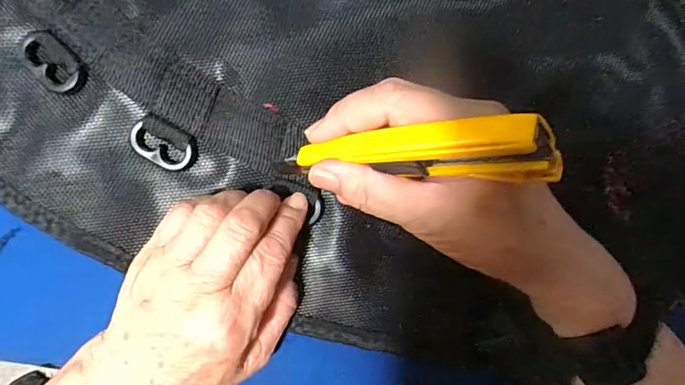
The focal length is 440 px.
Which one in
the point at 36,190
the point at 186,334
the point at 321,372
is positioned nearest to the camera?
the point at 186,334

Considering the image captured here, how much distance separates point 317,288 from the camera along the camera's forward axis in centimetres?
29.2

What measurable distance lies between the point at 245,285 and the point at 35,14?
0.683 ft

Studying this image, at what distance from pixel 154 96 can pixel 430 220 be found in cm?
18.4

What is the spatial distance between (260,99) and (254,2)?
0.062 meters

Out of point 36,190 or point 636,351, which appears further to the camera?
point 36,190

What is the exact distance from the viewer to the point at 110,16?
274 mm

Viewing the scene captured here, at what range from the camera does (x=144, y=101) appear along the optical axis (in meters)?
0.275

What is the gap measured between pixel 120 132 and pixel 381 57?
0.170m

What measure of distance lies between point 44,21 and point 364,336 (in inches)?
10.89

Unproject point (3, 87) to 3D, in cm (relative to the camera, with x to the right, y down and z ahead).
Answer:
(-20.0, -6.1, 26.7)

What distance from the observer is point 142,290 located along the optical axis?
0.763 ft

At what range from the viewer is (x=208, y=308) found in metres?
0.222

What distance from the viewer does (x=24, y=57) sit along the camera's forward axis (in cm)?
26.9

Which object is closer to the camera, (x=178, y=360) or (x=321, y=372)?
(x=178, y=360)

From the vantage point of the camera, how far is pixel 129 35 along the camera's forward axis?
0.274m

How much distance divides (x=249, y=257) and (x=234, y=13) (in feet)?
0.512

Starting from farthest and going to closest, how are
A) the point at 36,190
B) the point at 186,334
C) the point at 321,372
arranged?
the point at 321,372, the point at 36,190, the point at 186,334

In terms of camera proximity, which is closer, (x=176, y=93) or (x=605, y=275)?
(x=605, y=275)

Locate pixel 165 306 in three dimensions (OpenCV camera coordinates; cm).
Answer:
(-9.0, 5.8, 22.6)

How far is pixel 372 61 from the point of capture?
29.1 cm

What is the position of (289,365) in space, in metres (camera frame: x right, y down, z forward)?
(-0.036, 0.118, 0.301)

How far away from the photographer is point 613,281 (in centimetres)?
22.5
